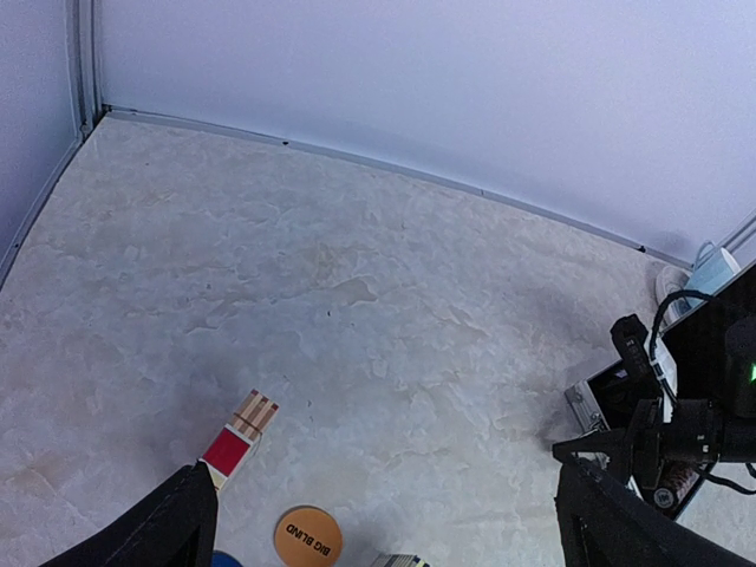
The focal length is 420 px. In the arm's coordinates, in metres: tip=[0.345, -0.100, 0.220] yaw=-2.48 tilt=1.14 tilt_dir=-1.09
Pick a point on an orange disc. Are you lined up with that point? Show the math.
Orange disc: at (308, 536)
Where the gripper would land if lowered vertically: (278, 529)
Error right in the image ≈ 0.023 m
Error up in the image ≈ -0.004 m
Image right, in the arm's axes = (cos(yaw), sin(yaw)) = (cos(-2.48), sin(-2.48)) = (-0.789, -0.614)
Image up, in the arm's axes = (-sin(yaw), cos(yaw)) = (0.614, -0.789)
Move = error right × image right + error up × image up = 0.023 × (-0.789, -0.614) + (-0.004) × (0.614, -0.789) = (-0.021, -0.011) m
Target = tip + move = (0.345, -0.100) + (-0.021, -0.011) = (0.324, -0.111) m
Distance to move = √((-0.021)² + (-0.011)²) = 0.024 m
Lined up (within 0.02 m)? 0.024 ≥ 0.02, so no
